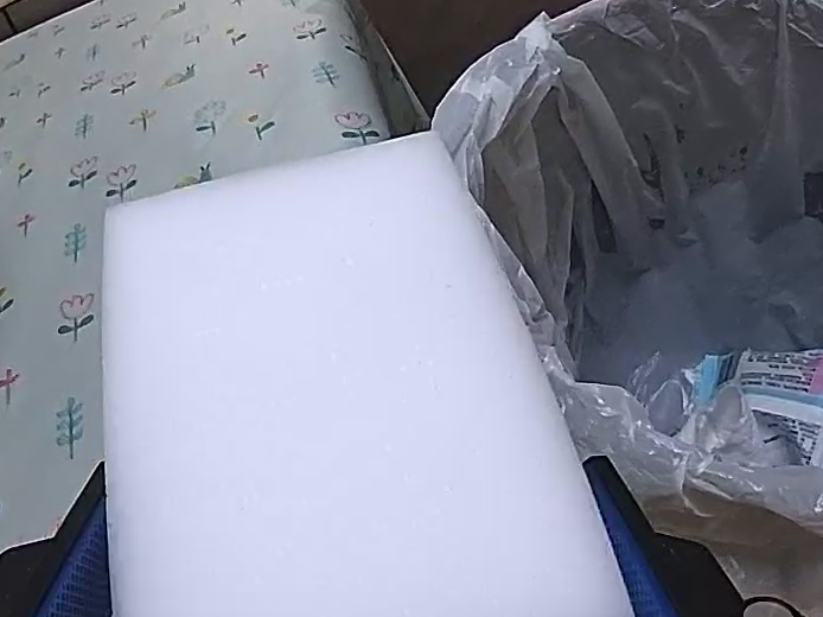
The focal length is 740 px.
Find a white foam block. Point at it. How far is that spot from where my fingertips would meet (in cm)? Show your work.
Where the fingertips would meet: pixel (361, 491), depth ≈ 12.9 cm
White foam block: pixel (327, 430), depth ≈ 10.4 cm
Ahead = object depth - fingertip depth = 10.4 - 12.9 = -2.5 cm
Right of the fingertips ≈ -0.5 cm
Down from the fingertips ≈ -1.6 cm
Total distance = sqrt(ahead^2 + right^2 + down^2) = sqrt((-2.5)^2 + (-0.5)^2 + (-1.6)^2) = 3.0 cm
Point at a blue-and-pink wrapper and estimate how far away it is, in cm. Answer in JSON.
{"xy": [790, 406], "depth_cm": 35.0}
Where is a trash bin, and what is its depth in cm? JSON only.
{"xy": [802, 252], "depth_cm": 37.9}
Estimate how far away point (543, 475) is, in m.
0.097
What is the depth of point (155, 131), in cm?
34.1
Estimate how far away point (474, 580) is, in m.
0.088
